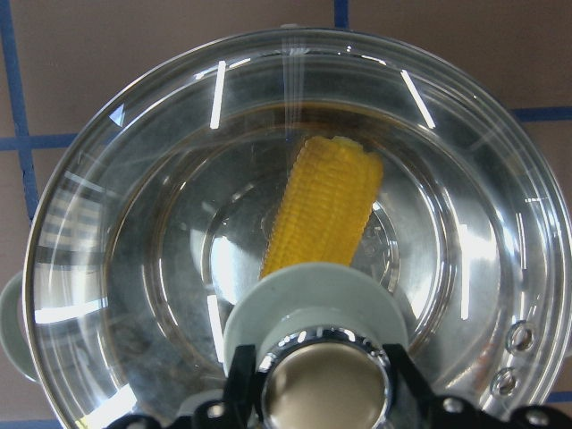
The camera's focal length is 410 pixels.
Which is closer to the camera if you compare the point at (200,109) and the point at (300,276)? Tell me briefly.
Going with the point at (300,276).
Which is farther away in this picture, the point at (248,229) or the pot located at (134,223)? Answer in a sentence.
The more distant is the point at (248,229).
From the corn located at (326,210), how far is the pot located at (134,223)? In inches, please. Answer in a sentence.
It comes to 4 in.
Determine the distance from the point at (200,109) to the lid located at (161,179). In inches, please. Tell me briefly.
Close to 2 in.
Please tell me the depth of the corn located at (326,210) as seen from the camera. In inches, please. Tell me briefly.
9 in, roughly.
